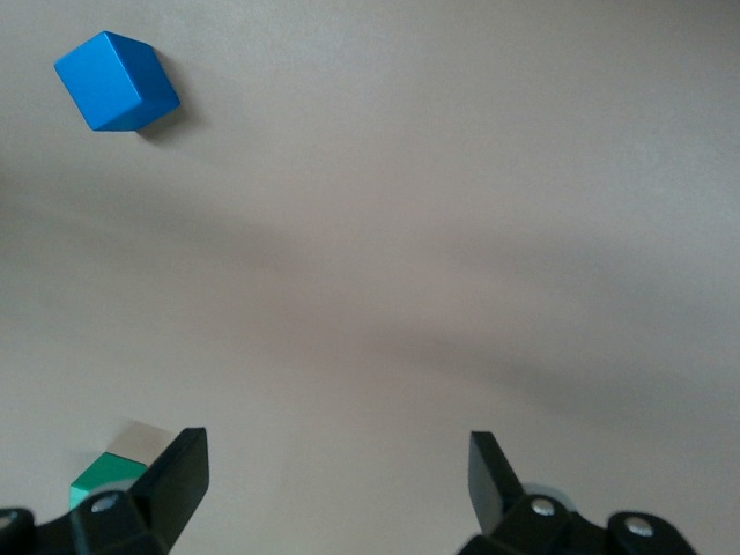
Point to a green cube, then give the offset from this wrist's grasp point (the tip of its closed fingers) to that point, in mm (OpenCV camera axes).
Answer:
[110,476], offset (-258, 143, 290)

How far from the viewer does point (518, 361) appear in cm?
39.2

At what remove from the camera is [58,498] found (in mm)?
511

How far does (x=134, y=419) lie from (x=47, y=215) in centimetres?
21.7

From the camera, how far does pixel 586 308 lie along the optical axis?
37.0cm

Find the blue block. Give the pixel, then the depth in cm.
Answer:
(117, 81), 30.7 cm

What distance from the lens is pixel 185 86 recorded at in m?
0.35

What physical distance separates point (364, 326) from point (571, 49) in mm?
266

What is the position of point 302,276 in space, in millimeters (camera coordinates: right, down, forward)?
(-61, -2, 390)

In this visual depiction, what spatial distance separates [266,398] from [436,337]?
17.6cm

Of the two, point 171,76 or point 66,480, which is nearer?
point 171,76

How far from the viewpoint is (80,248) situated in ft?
1.33

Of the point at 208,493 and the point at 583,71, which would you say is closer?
the point at 583,71

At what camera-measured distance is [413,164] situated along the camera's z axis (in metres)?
0.35

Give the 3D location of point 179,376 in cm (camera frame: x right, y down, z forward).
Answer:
(-19.0, 9.5, 43.7)

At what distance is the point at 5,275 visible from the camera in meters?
0.42

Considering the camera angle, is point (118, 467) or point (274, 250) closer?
point (274, 250)

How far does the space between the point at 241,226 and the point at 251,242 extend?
0.02m

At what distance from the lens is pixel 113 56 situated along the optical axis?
0.30m
